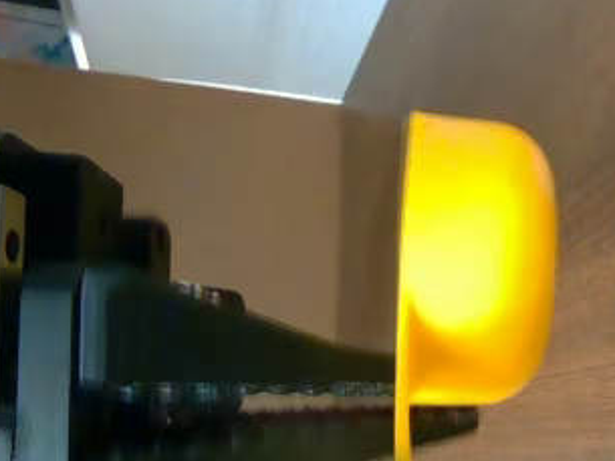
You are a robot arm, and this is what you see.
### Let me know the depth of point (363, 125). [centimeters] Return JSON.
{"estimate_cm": 85.2}

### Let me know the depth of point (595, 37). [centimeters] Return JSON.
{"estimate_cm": 33.1}

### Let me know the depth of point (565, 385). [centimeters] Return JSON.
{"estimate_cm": 32.2}

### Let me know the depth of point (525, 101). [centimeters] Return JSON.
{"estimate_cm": 40.4}

